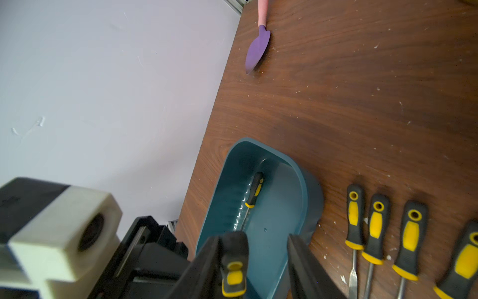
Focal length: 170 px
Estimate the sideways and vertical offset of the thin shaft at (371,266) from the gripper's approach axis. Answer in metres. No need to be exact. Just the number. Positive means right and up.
(0.12, -0.09)
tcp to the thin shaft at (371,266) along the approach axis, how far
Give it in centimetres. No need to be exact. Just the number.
4
